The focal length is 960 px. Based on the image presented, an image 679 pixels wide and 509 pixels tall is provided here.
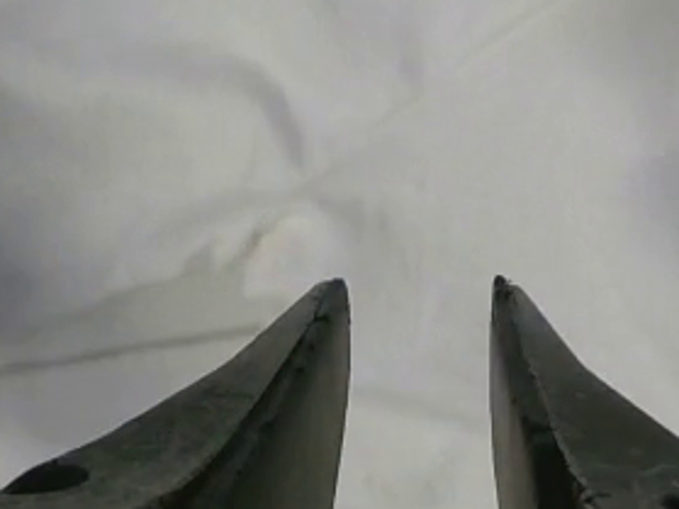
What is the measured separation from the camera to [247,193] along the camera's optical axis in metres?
0.28

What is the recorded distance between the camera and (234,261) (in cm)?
29.4

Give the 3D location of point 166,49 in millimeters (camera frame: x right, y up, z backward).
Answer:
(-49, 59, -278)

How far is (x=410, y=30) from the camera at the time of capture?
0.23 m

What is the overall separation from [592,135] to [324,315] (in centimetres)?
10.3

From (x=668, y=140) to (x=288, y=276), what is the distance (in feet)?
0.40

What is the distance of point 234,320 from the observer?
304mm

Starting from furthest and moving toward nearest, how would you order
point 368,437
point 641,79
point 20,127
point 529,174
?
point 20,127
point 368,437
point 529,174
point 641,79

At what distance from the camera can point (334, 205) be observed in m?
0.26

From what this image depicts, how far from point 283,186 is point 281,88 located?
0.03m

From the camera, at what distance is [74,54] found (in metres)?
0.30

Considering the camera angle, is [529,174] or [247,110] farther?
[247,110]

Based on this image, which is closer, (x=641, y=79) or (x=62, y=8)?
(x=641, y=79)

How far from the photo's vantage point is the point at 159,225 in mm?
308

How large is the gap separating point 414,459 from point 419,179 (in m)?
0.09

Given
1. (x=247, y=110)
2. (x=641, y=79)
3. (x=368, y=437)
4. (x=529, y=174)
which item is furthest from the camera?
(x=368, y=437)

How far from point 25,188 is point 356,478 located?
5.95 inches

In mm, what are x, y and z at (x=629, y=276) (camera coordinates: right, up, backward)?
(68, -5, -219)

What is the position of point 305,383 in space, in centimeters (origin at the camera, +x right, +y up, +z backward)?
(-0.4, -1.5, -11.7)

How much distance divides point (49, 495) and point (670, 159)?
0.530 ft

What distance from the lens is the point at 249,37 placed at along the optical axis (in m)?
0.26

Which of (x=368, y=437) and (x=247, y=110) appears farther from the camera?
(x=368, y=437)

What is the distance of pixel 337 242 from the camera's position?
0.878ft
